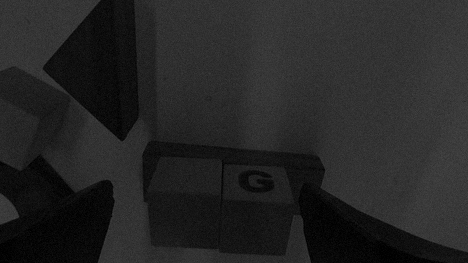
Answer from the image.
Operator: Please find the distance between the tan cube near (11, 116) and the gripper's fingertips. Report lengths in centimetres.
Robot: Around 8.7 centimetres
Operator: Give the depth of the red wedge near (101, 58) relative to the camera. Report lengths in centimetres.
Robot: Around 12.1 centimetres
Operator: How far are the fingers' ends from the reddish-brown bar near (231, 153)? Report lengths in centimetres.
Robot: Around 2.5 centimetres
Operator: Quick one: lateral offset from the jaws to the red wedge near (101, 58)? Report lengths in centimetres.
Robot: 3.8 centimetres left
